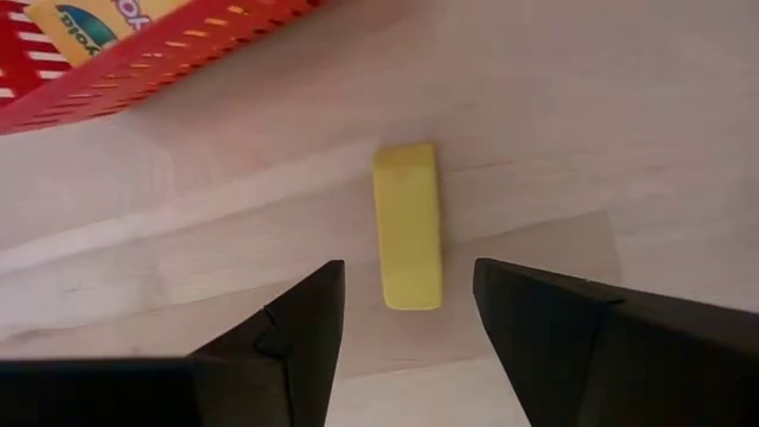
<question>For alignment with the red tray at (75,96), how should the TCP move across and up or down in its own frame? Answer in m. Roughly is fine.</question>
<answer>0.10m left, 0.05m up</answer>
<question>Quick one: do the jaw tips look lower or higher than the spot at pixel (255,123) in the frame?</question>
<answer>lower</answer>
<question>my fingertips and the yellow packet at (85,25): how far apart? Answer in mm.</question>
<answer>138mm</answer>
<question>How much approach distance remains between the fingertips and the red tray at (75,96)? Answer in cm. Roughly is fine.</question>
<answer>2cm</answer>
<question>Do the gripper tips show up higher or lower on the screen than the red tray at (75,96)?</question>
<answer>lower</answer>
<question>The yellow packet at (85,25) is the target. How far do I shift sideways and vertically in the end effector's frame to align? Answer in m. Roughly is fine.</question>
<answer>0.11m left, 0.07m up</answer>
